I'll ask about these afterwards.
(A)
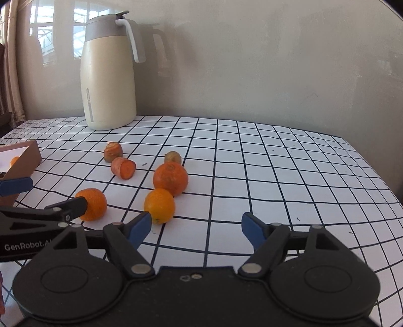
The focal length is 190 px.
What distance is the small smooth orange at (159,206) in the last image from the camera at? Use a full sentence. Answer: Looking through the camera, the small smooth orange at (159,206) in the last image is about 0.182 m away.
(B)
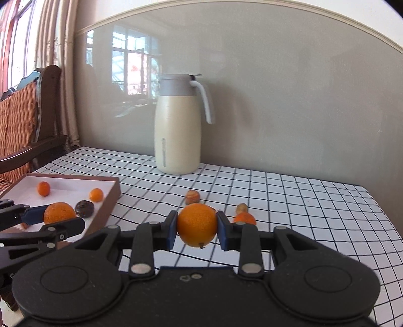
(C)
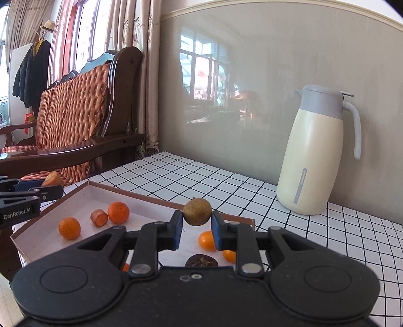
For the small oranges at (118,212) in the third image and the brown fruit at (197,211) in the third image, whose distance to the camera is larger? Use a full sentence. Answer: From the camera's viewpoint, the farther of the small oranges at (118,212) in the third image and the brown fruit at (197,211) in the third image is the small oranges.
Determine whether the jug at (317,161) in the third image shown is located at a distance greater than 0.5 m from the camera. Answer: No
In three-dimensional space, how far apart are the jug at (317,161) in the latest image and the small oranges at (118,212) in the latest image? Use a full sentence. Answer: A string stretched from the jug at (317,161) in the latest image to the small oranges at (118,212) in the latest image would measure 0.388 m.
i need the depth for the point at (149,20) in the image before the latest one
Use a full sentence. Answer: Relative to the camera, the point at (149,20) in the image before the latest one sits at a depth of 0.499 m.
